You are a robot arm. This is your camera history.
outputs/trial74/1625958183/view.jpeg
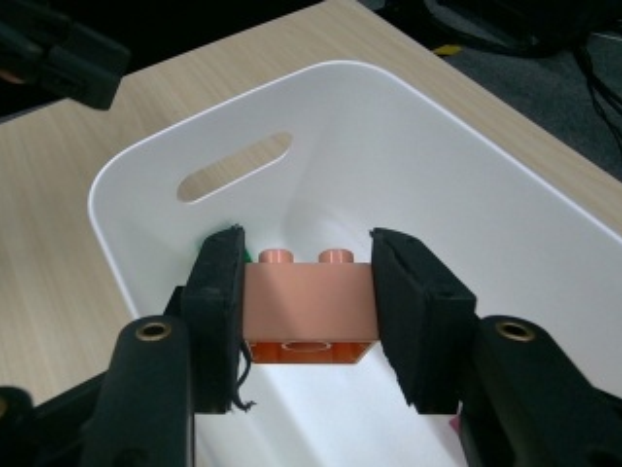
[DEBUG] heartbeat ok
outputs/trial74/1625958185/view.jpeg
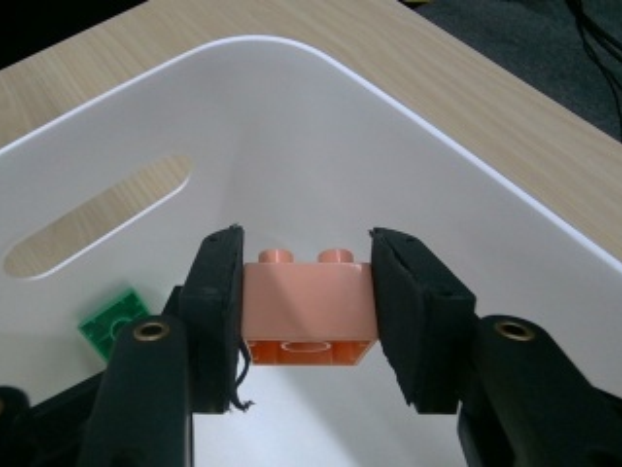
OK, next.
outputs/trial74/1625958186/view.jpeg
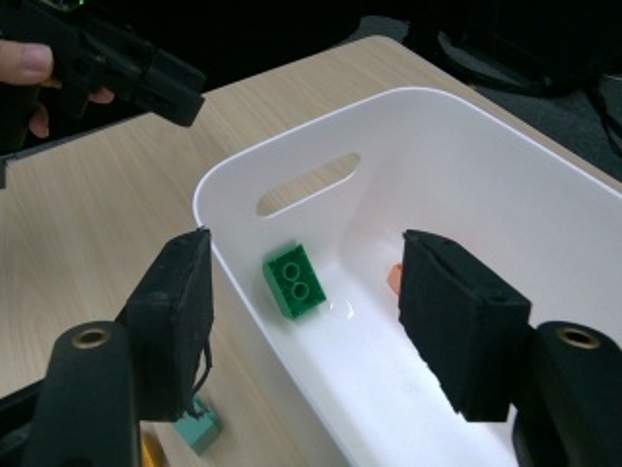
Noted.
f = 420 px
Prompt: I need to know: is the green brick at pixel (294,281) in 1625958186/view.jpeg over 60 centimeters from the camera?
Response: no

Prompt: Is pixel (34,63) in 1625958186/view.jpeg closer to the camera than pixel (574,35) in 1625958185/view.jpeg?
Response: yes

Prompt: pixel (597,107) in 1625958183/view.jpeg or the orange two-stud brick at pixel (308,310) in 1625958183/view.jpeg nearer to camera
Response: orange two-stud brick at pixel (308,310) in 1625958183/view.jpeg

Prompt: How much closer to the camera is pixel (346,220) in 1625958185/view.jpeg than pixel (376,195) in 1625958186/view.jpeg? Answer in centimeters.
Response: 13.3

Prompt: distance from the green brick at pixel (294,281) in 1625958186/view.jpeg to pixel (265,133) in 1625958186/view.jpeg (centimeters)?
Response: 21.6

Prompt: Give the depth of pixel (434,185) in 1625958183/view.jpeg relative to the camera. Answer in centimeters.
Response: 26.0

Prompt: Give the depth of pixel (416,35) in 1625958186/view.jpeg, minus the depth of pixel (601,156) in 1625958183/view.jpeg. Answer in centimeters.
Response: 22.9

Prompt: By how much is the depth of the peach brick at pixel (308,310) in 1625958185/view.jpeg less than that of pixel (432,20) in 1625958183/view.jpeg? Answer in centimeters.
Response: 148.8

